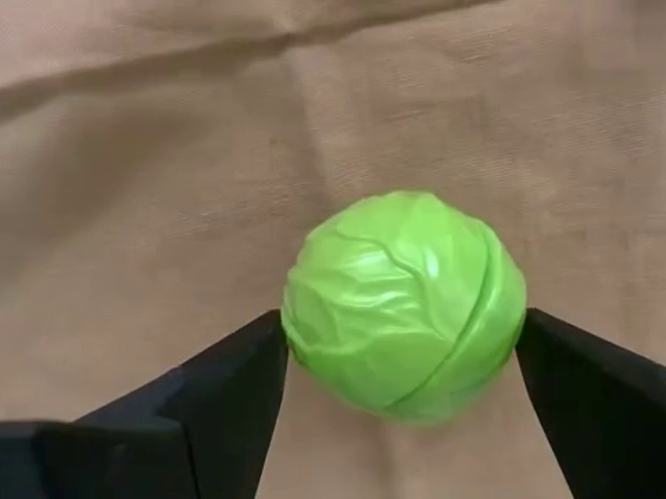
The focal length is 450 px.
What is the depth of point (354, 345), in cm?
8.5
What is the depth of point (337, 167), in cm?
11.3
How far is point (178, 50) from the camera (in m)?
0.102
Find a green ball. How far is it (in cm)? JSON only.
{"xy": [404, 300], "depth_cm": 8.5}
